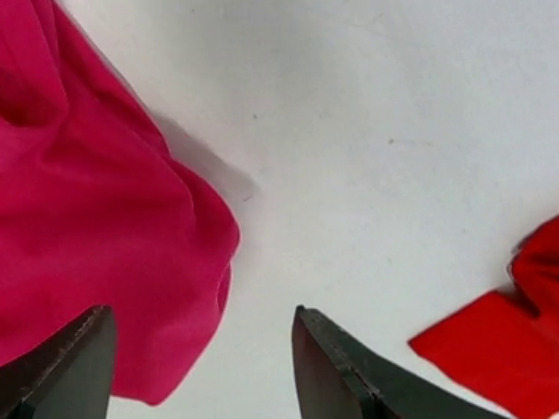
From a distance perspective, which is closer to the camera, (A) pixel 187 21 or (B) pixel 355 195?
(A) pixel 187 21

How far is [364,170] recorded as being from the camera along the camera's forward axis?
27.0 cm

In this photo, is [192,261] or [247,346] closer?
[192,261]

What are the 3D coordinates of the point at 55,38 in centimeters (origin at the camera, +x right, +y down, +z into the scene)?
(-7.6, -5.8, 19.1)

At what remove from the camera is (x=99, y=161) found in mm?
216

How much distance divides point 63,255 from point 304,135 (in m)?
0.112

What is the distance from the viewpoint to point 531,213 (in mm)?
308

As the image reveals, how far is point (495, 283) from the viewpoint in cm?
34.0

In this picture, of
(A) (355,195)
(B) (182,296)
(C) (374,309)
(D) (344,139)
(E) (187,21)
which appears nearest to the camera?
(E) (187,21)

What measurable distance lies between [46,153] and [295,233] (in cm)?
12.7

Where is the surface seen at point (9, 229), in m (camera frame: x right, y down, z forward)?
(-0.107, 0.008, 0.217)

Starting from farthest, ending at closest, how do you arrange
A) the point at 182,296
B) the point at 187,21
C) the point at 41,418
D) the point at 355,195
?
the point at 355,195 → the point at 182,296 → the point at 187,21 → the point at 41,418

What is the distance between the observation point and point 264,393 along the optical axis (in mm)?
373

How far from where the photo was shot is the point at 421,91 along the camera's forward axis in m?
0.248

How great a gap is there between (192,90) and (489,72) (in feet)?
0.396

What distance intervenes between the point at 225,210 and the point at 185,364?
0.069 metres

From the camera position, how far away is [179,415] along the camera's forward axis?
0.373 meters

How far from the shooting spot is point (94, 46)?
0.207 metres

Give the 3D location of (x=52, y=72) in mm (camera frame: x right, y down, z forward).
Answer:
(-76, -46, 188)

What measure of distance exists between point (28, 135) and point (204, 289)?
90 millimetres

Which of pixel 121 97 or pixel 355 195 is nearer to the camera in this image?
pixel 121 97

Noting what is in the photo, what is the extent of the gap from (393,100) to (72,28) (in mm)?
131

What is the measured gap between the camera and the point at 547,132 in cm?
27.6
